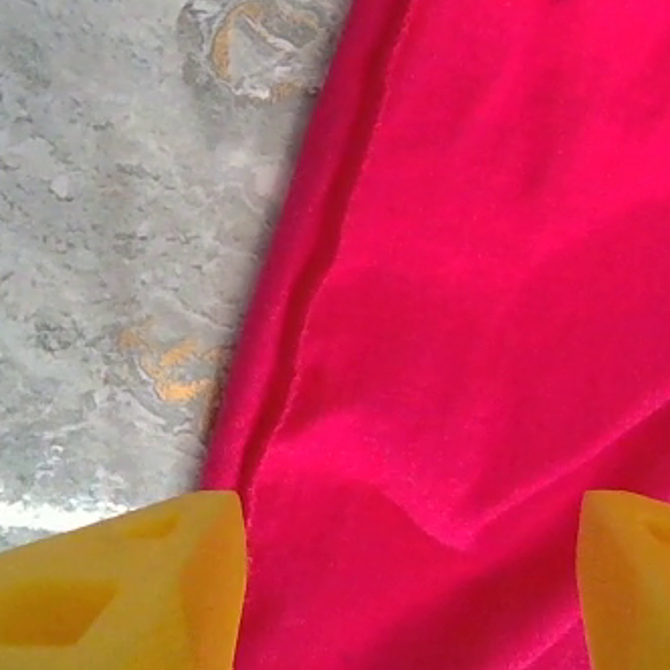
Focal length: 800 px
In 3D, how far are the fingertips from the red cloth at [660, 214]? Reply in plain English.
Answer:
Something like 11.9cm.
